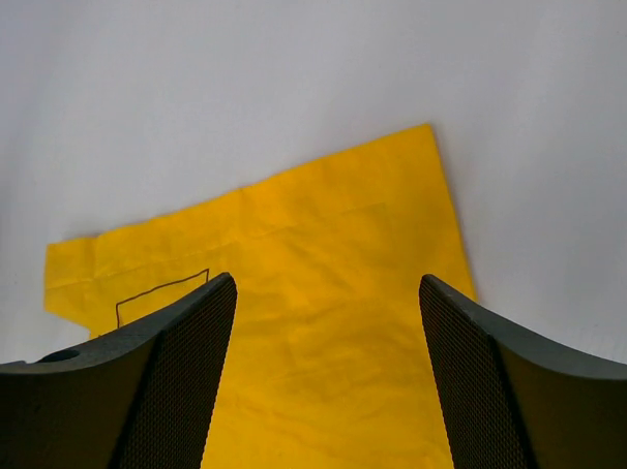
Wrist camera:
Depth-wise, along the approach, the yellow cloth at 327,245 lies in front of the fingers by 10 centimetres.
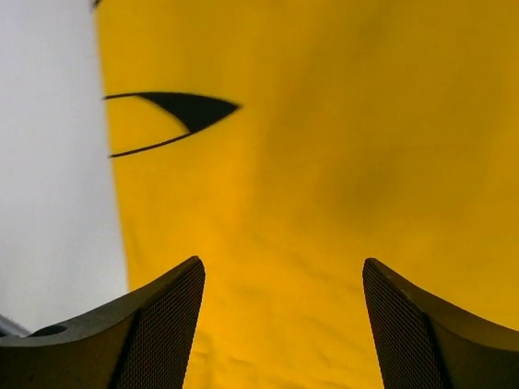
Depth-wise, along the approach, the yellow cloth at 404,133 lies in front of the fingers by 5 centimetres.
